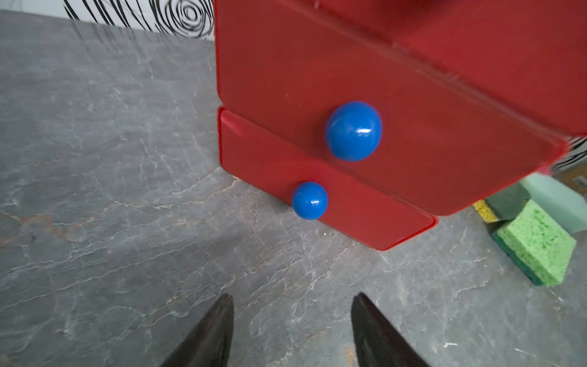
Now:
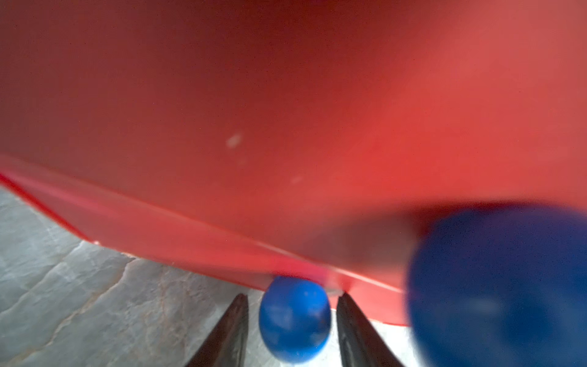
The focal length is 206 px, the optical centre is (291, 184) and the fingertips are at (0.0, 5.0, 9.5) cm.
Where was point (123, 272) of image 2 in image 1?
[232, 183]
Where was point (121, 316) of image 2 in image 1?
[231, 199]
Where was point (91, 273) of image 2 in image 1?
[220, 180]
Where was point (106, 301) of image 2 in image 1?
[226, 191]
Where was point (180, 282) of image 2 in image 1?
[255, 193]
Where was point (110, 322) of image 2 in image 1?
[227, 199]
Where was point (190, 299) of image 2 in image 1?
[259, 201]
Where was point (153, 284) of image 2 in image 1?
[244, 191]
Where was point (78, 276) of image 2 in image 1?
[216, 180]
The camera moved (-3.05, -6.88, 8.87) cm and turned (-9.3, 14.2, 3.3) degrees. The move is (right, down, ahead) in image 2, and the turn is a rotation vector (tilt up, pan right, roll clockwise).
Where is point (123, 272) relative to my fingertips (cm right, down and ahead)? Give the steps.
In image 1: (232, 183)
Lens distortion: small
Corrected for the turn = (232, 183) rotated by (9.3, -14.2, -3.3) degrees = (169, 153)
Disparity in y = 153 − 272 = -119 px
Pixels from centre = 153 − 184 = -31 px
Depth = (focal length × move down − pixels from centre × move ahead) ÷ disparity = (206 × (-6.88) − (-31) × 8.87) ÷ (-119) = (-1417.28 − (-274.97)) ÷ (-119) = -1142.31 ÷ (-119) = 9.6 cm
Right of the camera ≈ -7.8 cm
Down from the camera ≈ 3.8 cm
Offset = (right, down, depth) − fingertips = (-7.8, 3.8, 9.6) − (0.0, 5.0, 9.5) = (-7.8, -1.2, 0.1) cm
Between the fingers? no
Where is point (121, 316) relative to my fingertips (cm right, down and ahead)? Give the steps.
In image 1: (231, 199)
Lens distortion: small
Corrected for the turn = (231, 199) rotated by (9.3, -14.2, -3.3) degrees = (170, 171)
Disparity in y = 171 − 316 = -145 px
Pixels from centre = 171 − 184 = -13 px
Depth = (focal length × move down − pixels from centre × move ahead) ÷ disparity = (206 × (-6.88) − (-13) × 8.87) ÷ (-145) = (-1417.28 − (-115.31)) ÷ (-145) = -1301.97 ÷ (-145) = 9.0 cm
Right of the camera ≈ -7.4 cm
Down from the camera ≈ 5.4 cm
Offset = (right, down, depth) − fingertips = (-7.4, 5.4, 9.0) − (0.0, 5.0, 9.5) = (-7.4, 0.4, -0.5) cm
Between the fingers? no
